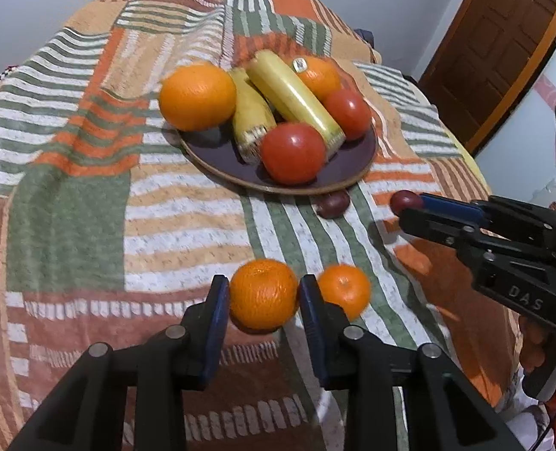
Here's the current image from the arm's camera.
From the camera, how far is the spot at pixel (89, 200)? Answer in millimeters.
156mm
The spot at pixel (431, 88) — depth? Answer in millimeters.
1668mm
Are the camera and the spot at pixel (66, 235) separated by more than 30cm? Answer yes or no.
no
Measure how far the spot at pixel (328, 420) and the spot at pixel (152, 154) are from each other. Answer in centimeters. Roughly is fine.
21cm
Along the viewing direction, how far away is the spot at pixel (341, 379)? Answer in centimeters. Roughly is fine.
7cm
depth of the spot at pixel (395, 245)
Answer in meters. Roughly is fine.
0.19m
